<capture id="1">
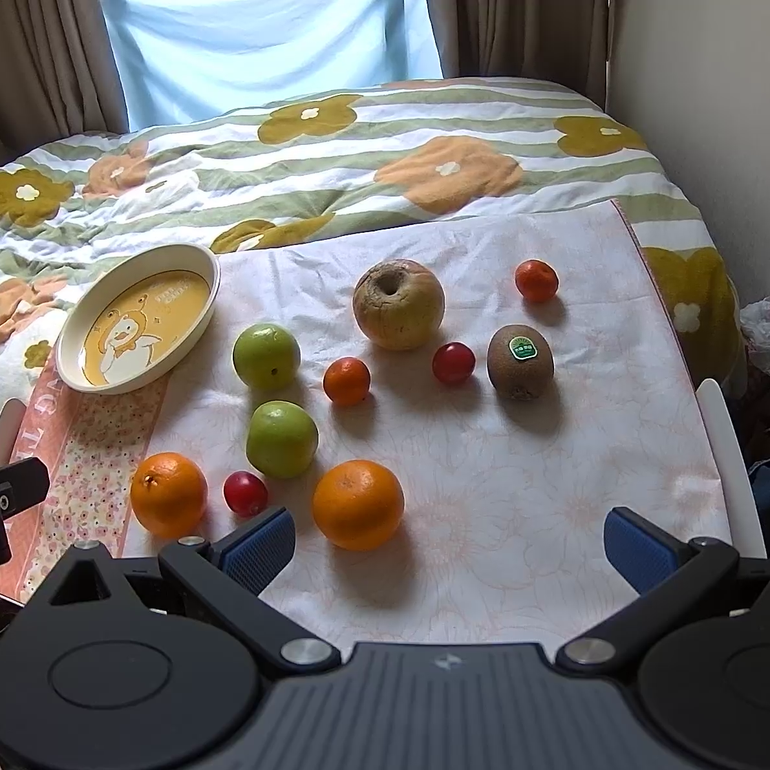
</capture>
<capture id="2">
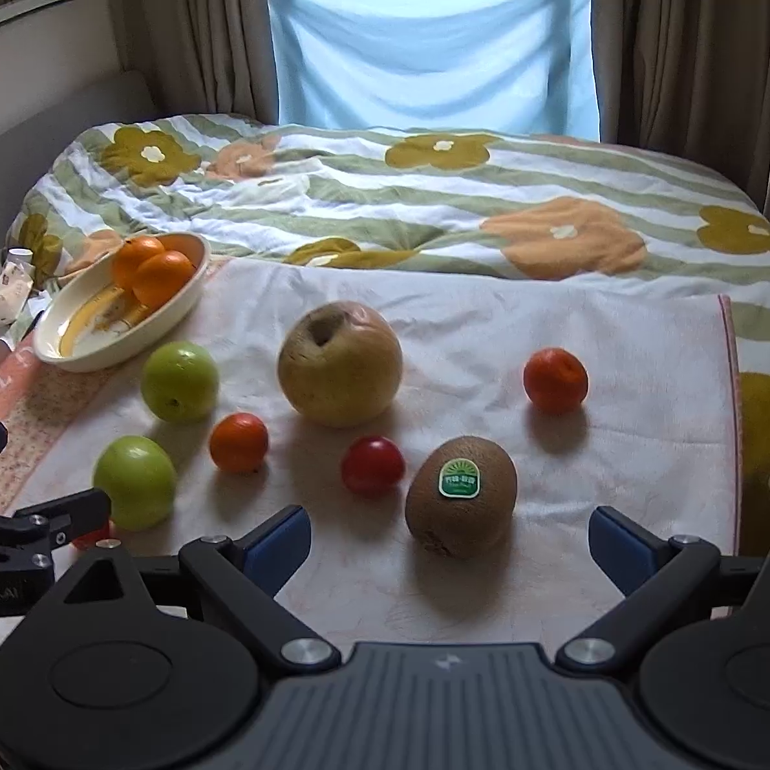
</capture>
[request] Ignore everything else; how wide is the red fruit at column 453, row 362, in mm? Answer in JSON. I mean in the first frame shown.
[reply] {"result_mm": 32}
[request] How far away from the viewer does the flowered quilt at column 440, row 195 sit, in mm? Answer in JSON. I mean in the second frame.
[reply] {"result_mm": 907}
